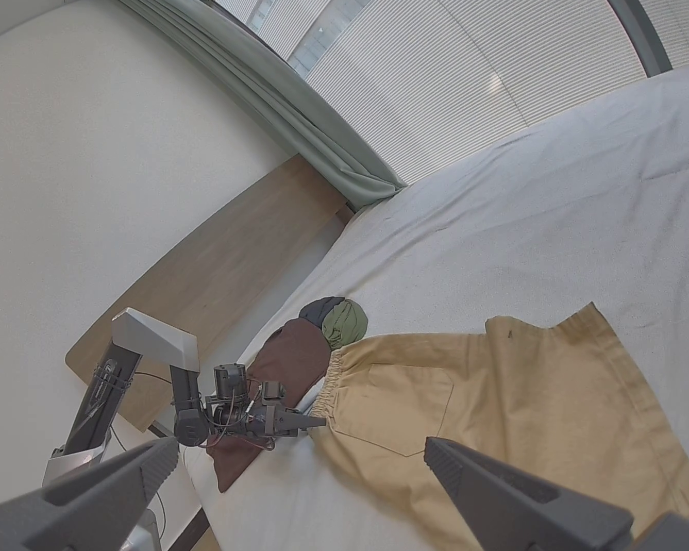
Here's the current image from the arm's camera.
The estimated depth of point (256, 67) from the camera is one hundred twelve centimetres.
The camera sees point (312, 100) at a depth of one hundred nineteen centimetres.
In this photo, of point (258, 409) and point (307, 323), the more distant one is point (307, 323).
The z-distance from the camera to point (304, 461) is thirty-six centimetres.
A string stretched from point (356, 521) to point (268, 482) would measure twenty centimetres.
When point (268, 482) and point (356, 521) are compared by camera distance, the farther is point (268, 482).
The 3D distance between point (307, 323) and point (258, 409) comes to thirty-one centimetres.
